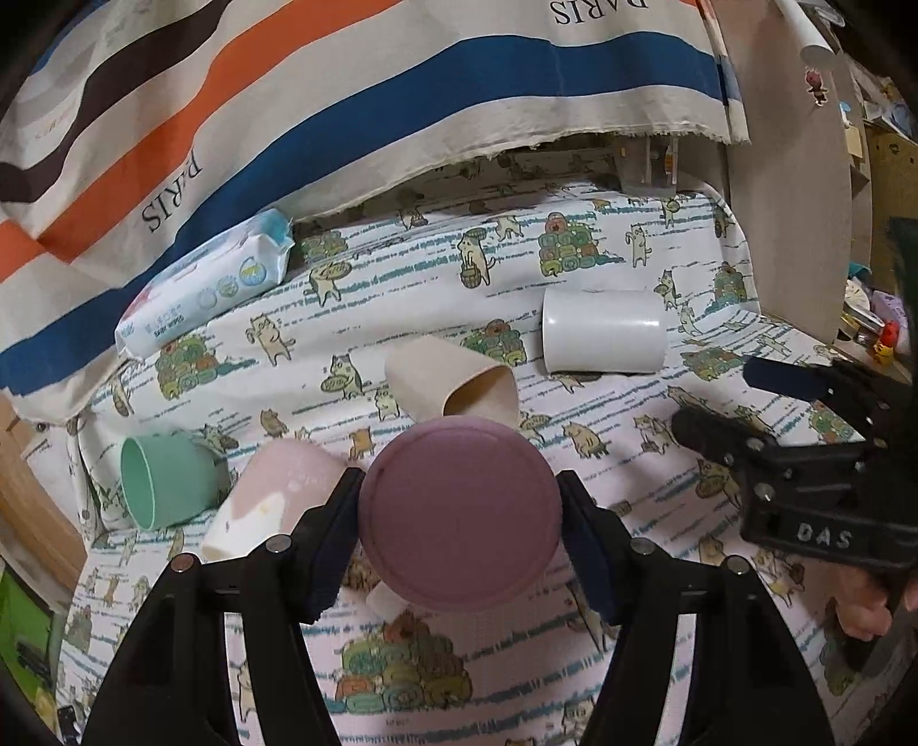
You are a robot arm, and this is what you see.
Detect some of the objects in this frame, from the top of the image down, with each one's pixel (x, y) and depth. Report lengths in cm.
- wet wipes package: [249, 259]; 24.5 cm
- white cup: [605, 331]; 28.0 cm
- beige cup: [430, 377]; 25.8 cm

